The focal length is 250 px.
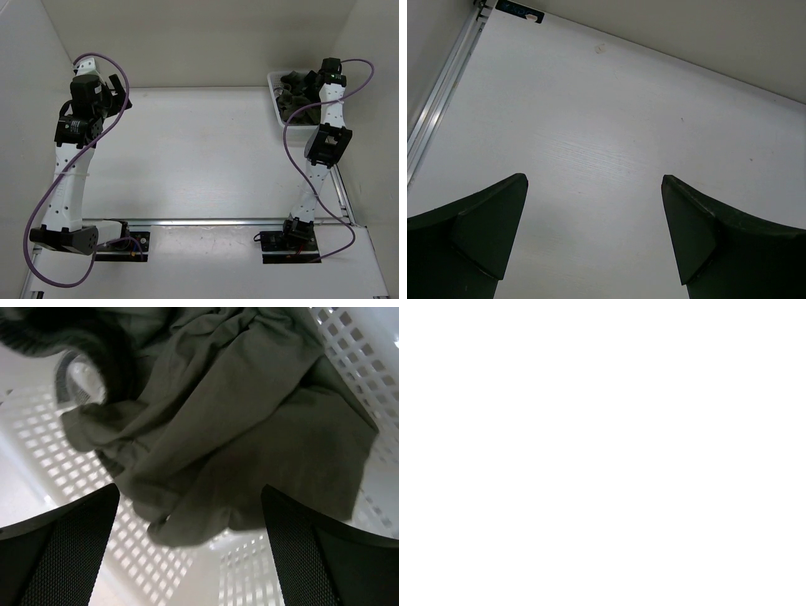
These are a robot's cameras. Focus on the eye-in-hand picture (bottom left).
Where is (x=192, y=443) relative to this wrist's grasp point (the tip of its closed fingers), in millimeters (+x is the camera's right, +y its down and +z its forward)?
(1, -28, 15)

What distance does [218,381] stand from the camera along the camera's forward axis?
0.16 metres

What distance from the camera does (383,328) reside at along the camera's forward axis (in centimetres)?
11.8

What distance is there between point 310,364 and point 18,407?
23.9cm

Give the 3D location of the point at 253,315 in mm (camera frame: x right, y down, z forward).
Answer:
(35, -95, 159)

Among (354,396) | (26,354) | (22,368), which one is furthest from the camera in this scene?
(22,368)

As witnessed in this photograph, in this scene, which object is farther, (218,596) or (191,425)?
(218,596)

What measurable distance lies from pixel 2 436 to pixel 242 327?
20.8 centimetres

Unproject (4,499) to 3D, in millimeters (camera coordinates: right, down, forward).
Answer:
(-306, 62, 378)

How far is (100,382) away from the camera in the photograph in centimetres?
19.1

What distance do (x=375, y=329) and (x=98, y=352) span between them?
17.9cm

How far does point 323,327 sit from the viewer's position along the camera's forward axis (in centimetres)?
14.5

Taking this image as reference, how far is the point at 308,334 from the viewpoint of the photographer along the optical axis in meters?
0.15

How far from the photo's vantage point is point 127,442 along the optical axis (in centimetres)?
21.5

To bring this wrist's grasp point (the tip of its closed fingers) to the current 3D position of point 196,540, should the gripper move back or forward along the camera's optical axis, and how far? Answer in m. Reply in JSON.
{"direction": "forward", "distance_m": 0.047}

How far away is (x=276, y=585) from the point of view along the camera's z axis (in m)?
0.20

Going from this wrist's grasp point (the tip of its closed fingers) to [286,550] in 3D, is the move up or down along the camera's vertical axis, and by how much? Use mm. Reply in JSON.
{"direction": "down", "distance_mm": 22}

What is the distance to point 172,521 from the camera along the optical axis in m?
0.19

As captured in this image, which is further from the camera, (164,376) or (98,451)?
(98,451)

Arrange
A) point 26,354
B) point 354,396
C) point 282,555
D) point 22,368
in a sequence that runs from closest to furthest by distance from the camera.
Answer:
point 282,555 → point 354,396 → point 26,354 → point 22,368

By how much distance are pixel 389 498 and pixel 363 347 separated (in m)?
0.12

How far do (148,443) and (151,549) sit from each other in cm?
10.5

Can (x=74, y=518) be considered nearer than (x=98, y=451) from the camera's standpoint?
Yes

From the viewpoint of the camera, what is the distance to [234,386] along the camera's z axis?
0.15 m

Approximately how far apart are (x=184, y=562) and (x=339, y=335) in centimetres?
23.8

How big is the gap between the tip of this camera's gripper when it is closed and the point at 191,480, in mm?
35

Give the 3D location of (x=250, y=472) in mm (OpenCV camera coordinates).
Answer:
(36, 9, 172)
